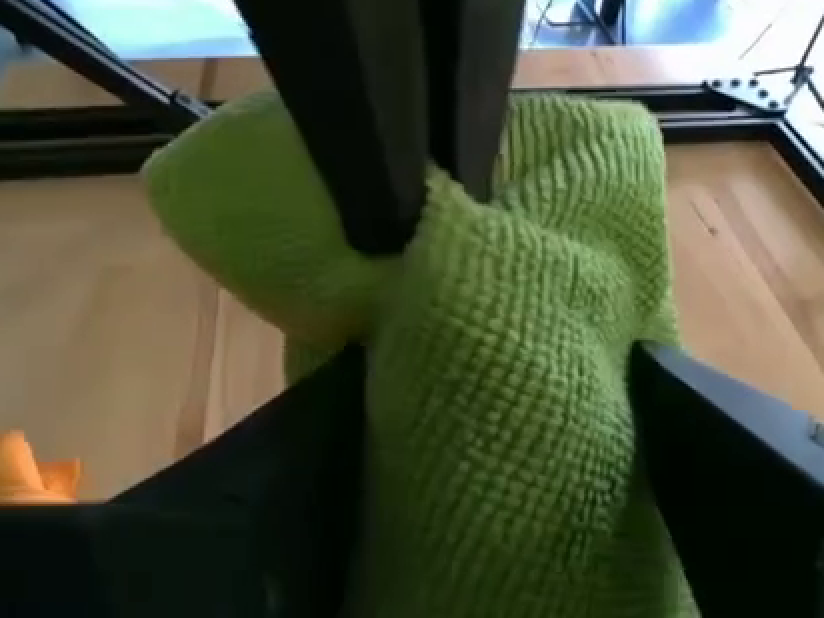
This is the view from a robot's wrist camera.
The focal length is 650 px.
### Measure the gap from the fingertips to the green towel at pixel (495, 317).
2.9 cm

